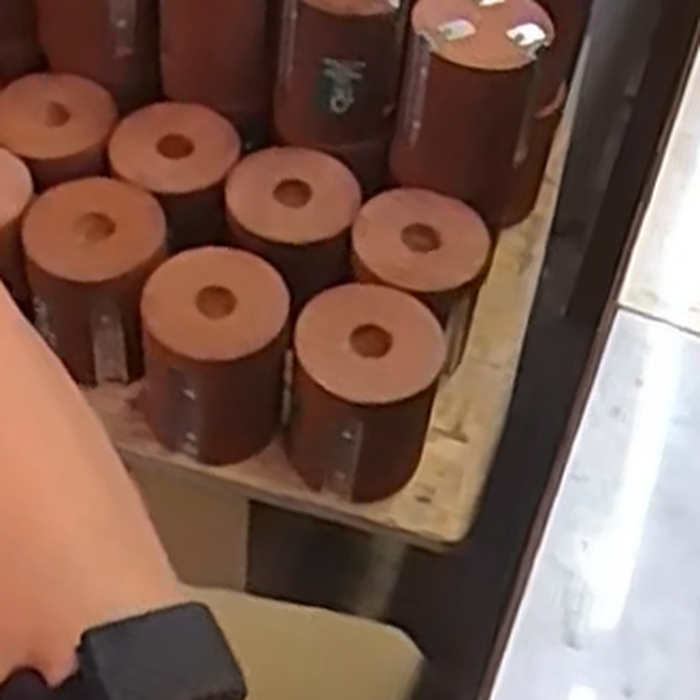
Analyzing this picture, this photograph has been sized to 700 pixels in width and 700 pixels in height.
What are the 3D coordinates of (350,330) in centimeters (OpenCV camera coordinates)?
(0.0, -1.1, 66.2)

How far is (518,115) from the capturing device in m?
0.698

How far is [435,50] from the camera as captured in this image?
2.182 ft

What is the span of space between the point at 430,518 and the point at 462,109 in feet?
0.752

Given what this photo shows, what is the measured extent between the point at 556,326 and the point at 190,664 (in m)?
1.088

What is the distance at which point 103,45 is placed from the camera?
0.754m

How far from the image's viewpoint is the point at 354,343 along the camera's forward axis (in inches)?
26.02

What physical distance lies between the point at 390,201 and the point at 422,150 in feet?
0.118

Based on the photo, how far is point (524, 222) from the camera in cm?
88.4

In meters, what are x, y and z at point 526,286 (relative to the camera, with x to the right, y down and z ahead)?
(0.119, -0.044, 0.838)

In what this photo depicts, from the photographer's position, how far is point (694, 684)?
1.259ft

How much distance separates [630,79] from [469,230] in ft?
2.863

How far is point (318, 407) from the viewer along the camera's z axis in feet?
2.182

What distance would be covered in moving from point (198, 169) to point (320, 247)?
3.90 inches

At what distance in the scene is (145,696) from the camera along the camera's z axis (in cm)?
26.8

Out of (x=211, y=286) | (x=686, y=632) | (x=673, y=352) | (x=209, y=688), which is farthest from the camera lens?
(x=211, y=286)

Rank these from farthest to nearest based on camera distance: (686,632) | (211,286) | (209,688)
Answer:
(211,286)
(686,632)
(209,688)

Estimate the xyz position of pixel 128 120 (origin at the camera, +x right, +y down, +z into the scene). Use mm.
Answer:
(-137, -142, 749)

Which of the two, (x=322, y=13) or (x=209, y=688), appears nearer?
(x=209, y=688)

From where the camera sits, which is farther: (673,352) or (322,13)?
(322,13)

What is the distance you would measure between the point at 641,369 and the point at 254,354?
0.264 m

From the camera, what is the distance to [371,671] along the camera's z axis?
634 millimetres
